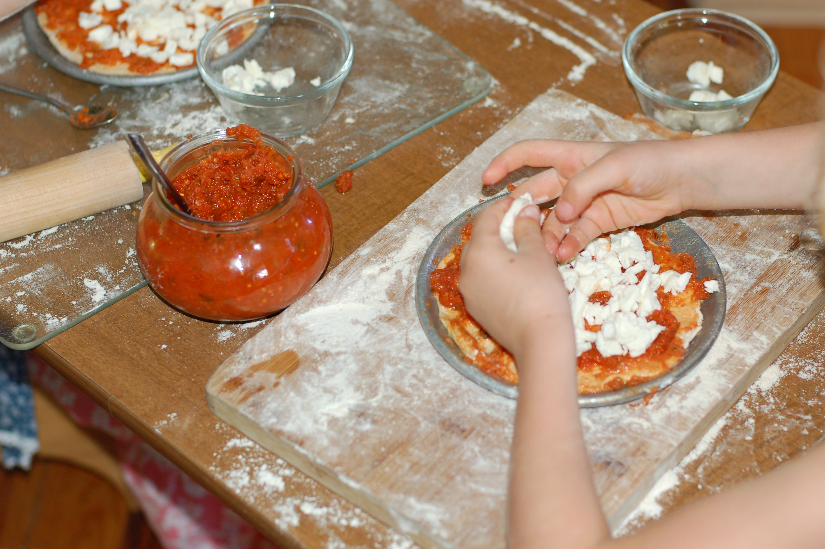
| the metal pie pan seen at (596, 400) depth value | 665 millimeters |
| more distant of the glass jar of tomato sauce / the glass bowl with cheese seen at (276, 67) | the glass bowl with cheese |
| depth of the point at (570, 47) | 980 millimeters |
